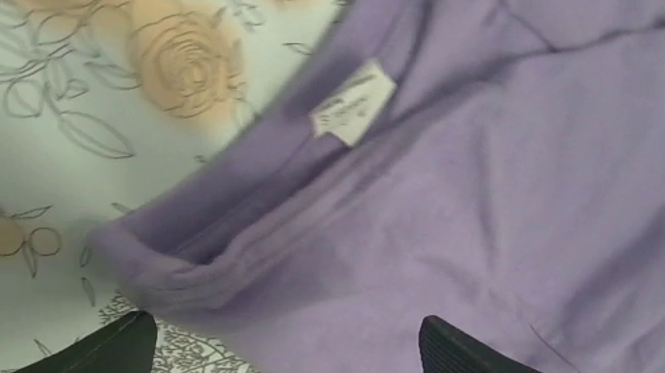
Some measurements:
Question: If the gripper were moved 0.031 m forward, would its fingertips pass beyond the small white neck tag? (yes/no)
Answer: no

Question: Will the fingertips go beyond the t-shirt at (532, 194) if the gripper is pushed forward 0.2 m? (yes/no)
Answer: yes

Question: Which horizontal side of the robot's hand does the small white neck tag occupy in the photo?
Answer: right

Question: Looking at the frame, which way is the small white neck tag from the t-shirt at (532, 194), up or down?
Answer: up

